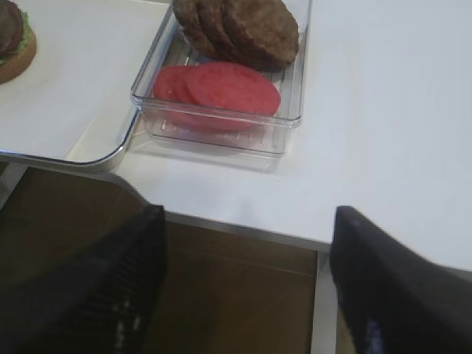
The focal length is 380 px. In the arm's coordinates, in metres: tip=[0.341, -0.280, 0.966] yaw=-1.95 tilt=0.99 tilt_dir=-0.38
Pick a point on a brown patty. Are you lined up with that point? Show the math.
Brown patty: at (260, 26)
Where the gripper would land if lowered straight down: (246, 329)
Error right in the image: about 0.011 m
Error up in the image: about 0.261 m
Image right, in the arm's axes = (cos(yaw), sin(yaw)) = (cos(-1.95), sin(-1.95)) = (-0.370, -0.929)
Image up, in the arm's axes = (-sin(yaw), cos(yaw)) = (0.929, -0.370)
Move = error right * image right + error up * image up = 0.011 * (-0.370, -0.929) + 0.261 * (0.929, -0.370) = (0.238, -0.107) m
Goal = tip + move = (0.341, -0.280) + (0.238, -0.107) = (0.579, -0.387) m
Distance to move = sqrt(0.238^2 + (-0.107)^2) = 0.261 m
Lined up (within 0.02 m)? 0.261 >= 0.02, so no
